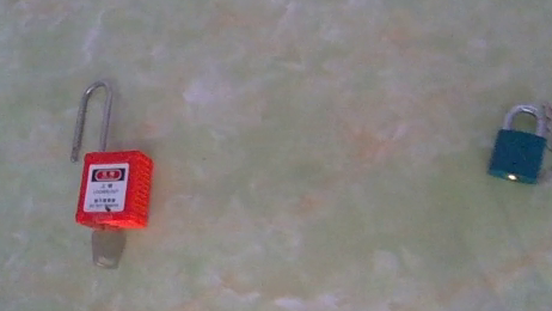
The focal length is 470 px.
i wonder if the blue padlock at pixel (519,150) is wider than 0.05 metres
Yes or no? No
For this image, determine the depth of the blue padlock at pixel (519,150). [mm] 246
